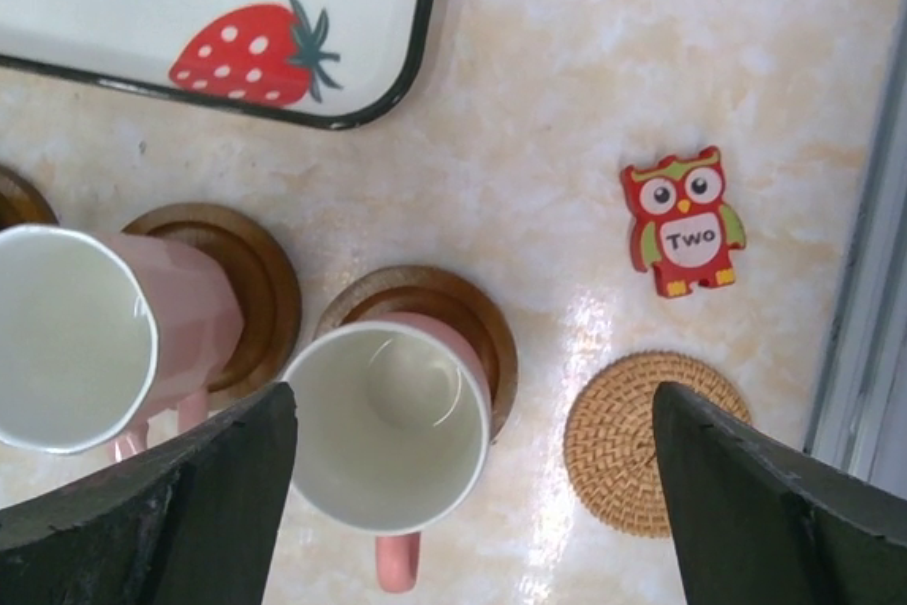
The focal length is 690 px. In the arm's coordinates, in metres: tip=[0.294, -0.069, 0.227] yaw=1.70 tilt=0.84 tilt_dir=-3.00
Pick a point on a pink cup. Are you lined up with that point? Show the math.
Pink cup: at (89, 323)
Spot straight below the gripper: (488, 327)
Offset right in the image ≈ -0.166 m
Offset up in the image ≈ 0.005 m
Image right, in the arm's axes = (cos(yaw), sin(yaw)) = (cos(1.70), sin(1.70)) = (-0.129, 0.992)
Image up, in the arm's axes = (-sin(yaw), cos(yaw)) = (-0.992, -0.129)
Move = offset right × image right + offset up × image up = -0.166 × (-0.129, 0.992) + 0.005 × (-0.992, -0.129) = (0.016, -0.165) m
New position = tip + move = (0.294, -0.069) + (0.016, -0.165) = (0.310, -0.234) m
Length of the move = √(0.016² + (-0.165)²) = 0.166 m
Lined up (within 0.02 m)? 0.166 ≥ 0.02, so no
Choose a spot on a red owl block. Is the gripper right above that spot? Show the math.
Red owl block: at (686, 224)
Spot straight below the gripper: (488, 327)
Offset right in the image ≈ 0.099 m
Offset up in the image ≈ 0.053 m
Image right, in the arm's axes = (cos(yaw), sin(yaw)) = (cos(1.70), sin(1.70)) = (-0.129, 0.992)
Image up, in the arm's axes = (-sin(yaw), cos(yaw)) = (-0.992, -0.129)
Move = offset right × image right + offset up × image up = 0.099 × (-0.129, 0.992) + 0.053 × (-0.992, -0.129) = (-0.065, 0.091) m
New position = tip + move = (0.294, -0.069) + (-0.065, 0.091) = (0.229, 0.022) m
Length of the move = √((-0.065)² + 0.091²) = 0.112 m
Lined up (within 0.02 m)? 0.112 ≥ 0.02, so no
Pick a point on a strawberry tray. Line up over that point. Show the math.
Strawberry tray: at (252, 15)
Spot straight below the gripper: (488, 327)
Offset right in the image ≈ -0.123 m
Offset up in the image ≈ 0.161 m
Image right, in the arm's axes = (cos(yaw), sin(yaw)) = (cos(1.70), sin(1.70)) = (-0.129, 0.992)
Image up, in the arm's axes = (-sin(yaw), cos(yaw)) = (-0.992, -0.129)
Move = offset right × image right + offset up × image up = -0.123 × (-0.129, 0.992) + 0.161 × (-0.992, -0.129) = (-0.144, -0.143) m
New position = tip + move = (0.294, -0.069) + (-0.144, -0.143) = (0.150, -0.212) m
Length of the move = √((-0.144)² + (-0.143)²) = 0.203 m
Lined up before moving (within 0.02 m)? 0.203 ≥ 0.02, so no
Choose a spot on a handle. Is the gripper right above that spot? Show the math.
Handle: at (396, 548)
Spot straight below the gripper: (488, 327)
Offset right in the image ≈ -0.035 m
Offset up in the image ≈ -0.082 m
Image right, in the arm's axes = (cos(yaw), sin(yaw)) = (cos(1.70), sin(1.70)) = (-0.129, 0.992)
Image up, in the arm's axes = (-sin(yaw), cos(yaw)) = (-0.992, -0.129)
Move = offset right × image right + offset up × image up = -0.035 × (-0.129, 0.992) + (-0.082) × (-0.992, -0.129) = (0.086, -0.024) m
New position = tip + move = (0.294, -0.069) + (0.086, -0.024) = (0.380, -0.093) m
Length of the move = √(0.086² + (-0.024)²) = 0.089 m
Lined up (within 0.02 m)? 0.089 ≥ 0.02, so no
